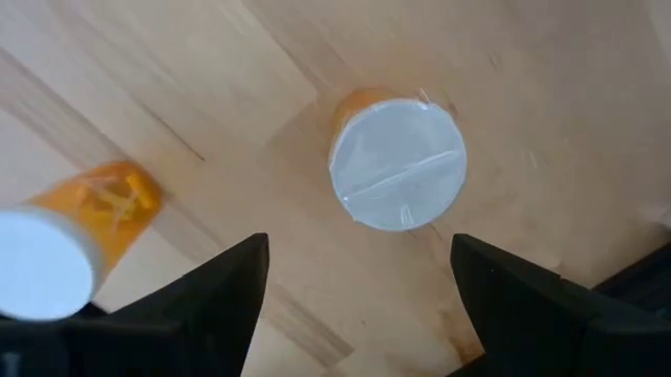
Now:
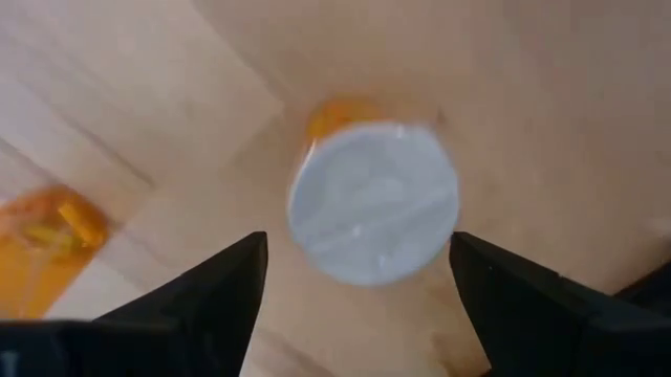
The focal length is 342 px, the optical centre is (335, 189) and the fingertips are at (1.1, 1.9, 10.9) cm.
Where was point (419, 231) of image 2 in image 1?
[434, 187]
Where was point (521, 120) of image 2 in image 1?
[522, 111]
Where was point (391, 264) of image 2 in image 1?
[409, 215]
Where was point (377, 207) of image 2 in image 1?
[401, 164]
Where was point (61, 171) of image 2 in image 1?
[129, 147]
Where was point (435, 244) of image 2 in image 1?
[444, 201]
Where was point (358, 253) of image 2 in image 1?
[385, 202]
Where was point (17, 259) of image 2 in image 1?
[90, 219]
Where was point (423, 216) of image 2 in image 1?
[437, 172]
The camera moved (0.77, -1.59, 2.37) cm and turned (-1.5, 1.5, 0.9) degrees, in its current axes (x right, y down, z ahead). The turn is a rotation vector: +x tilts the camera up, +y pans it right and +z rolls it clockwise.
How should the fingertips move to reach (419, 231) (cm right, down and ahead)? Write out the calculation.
In image 1: (434, 187)
Lens distortion: small
With the camera's turn undone = (434, 187) rotated by (1.5, -1.5, -0.9) degrees = (424, 177)
Disparity in y = 177 − 231 = -54 px
Pixels from centre = 177 − 189 = -12 px
Depth = (focal length × move down − pixels from centre × move ahead) ÷ disparity = (342 × (-1.59) − (-12) × 2.37) ÷ (-54) = (-543.78 − (-28.44)) ÷ (-54) = -515.34 ÷ (-54) = 9.5 cm
Right of the camera = (x − centre x) × depth ÷ focal length = (419 − 335) × 9.5 ÷ 342 = 2.3 cm
Down from the camera = (y − centre y) × depth ÷ focal length = (231 − 189) × 9.5 ÷ 342 = 1.2 cm
Offset = (right, down, depth) − fingertips = (2.3, 1.2, 9.5) − (1.1, 1.9, 10.9) = (1.2, -0.7, -1.4) cm
Would closing now pinch that exact spot? maybe
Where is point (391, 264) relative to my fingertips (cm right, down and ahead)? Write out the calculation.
In image 1: (409, 215)
Lens distortion: small
With the camera's turn undone = (409, 215) rotated by (1.5, -1.5, -0.9) degrees = (400, 205)
Disparity in y = 205 − 264 = -59 px
Pixels from centre = 205 − 189 = 16 px
Depth = (focal length × move down − pixels from centre × move ahead) ÷ disparity = (342 × (-1.59) − 16 × 2.37) ÷ (-59) = (-543.78 − 37.92) ÷ (-59) = -581.7 ÷ (-59) = 9.9 cm
Right of the camera = (x − centre x) × depth ÷ focal length = (391 − 335) × 9.9 ÷ 342 = 1.6 cm
Down from the camera = (y − centre y) × depth ÷ focal length = (264 − 189) × 9.9 ÷ 342 = 2.2 cm
Offset = (right, down, depth) − fingertips = (1.6, 2.2, 9.9) − (1.1, 1.9, 10.9) = (0.5, 0.3, -1.0) cm
Would closing now pinch that exact spot? yes
